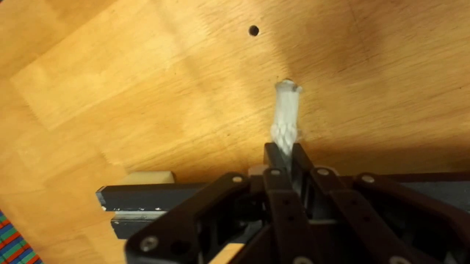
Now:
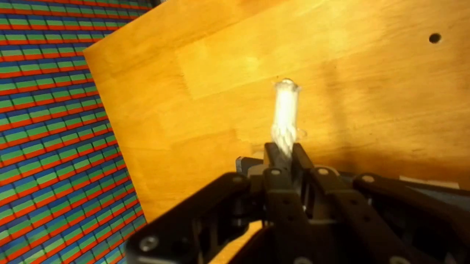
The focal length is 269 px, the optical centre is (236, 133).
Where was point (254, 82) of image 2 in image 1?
[104, 101]
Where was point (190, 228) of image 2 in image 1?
on the gripper
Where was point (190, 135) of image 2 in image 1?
[60, 169]
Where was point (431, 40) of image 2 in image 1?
[251, 33]
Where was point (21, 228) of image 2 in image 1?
out of view
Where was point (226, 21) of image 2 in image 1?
[51, 38]
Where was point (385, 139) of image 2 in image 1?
[241, 138]
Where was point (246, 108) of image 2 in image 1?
[106, 129]
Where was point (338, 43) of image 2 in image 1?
[170, 47]
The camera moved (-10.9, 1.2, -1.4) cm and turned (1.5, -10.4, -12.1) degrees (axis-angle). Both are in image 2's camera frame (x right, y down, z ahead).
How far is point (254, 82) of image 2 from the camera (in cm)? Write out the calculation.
Match in image 1: (104, 101)
Lens distortion: small
With the camera's turn undone = (104, 101) rotated by (-1.5, 10.4, 12.1) degrees = (168, 90)
Shift in x = 168 - 254 = -86 px
Pixels from centre = 168 - 236 = -68 px
Depth = (focal length * move right - pixels from centre * move ahead) / shift = (269 * (-10.9) - (-68) * (-1.4)) / (-86) = (-2932.1 - 95.2) / (-86) = -3027.3 / (-86) = 35.2 cm
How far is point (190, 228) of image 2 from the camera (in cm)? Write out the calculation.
Match in image 1: it moves with the camera, so can't triangulate
Estimated depth ~ 9.0 cm
